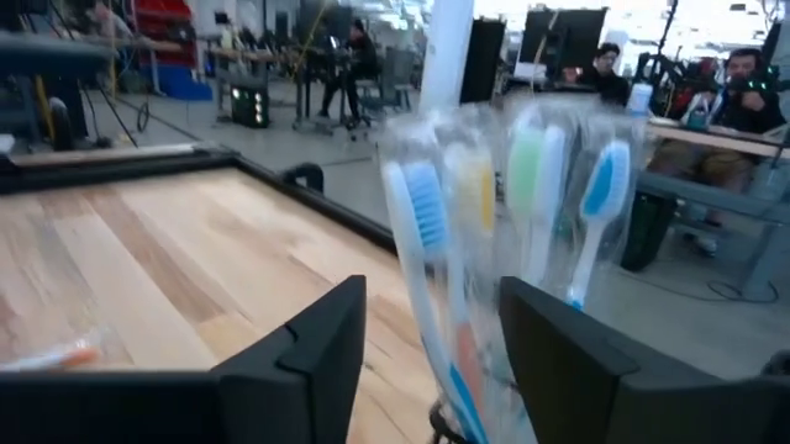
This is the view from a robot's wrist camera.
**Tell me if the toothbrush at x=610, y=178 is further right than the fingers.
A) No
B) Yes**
B)

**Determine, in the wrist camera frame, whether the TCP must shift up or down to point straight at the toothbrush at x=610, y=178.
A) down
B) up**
B)

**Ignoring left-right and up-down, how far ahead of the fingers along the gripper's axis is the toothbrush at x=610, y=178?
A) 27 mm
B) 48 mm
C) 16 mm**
B)

